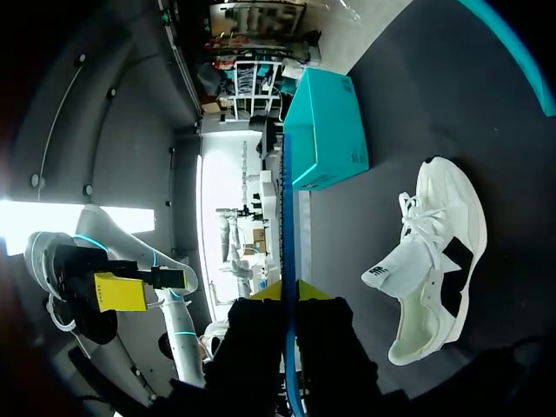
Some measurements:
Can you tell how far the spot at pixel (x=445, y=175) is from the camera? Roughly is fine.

The camera sees the spot at pixel (x=445, y=175) at a depth of 17 cm.

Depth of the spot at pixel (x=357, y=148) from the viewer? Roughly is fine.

Along the camera's viewing axis, the spot at pixel (x=357, y=148) is 40 cm out.

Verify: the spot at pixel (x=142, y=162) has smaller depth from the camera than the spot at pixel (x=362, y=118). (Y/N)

N

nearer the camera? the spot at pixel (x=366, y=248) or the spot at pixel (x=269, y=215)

Looking at the spot at pixel (x=366, y=248) and the spot at pixel (x=269, y=215), the camera sits closer to the spot at pixel (x=366, y=248).

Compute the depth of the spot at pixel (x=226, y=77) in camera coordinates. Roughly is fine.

The image puts the spot at pixel (x=226, y=77) at a depth of 249 cm.

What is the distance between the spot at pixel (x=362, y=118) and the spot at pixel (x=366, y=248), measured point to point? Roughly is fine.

distance from the spot at pixel (x=362, y=118) to the spot at pixel (x=366, y=248) is roughly 34 cm

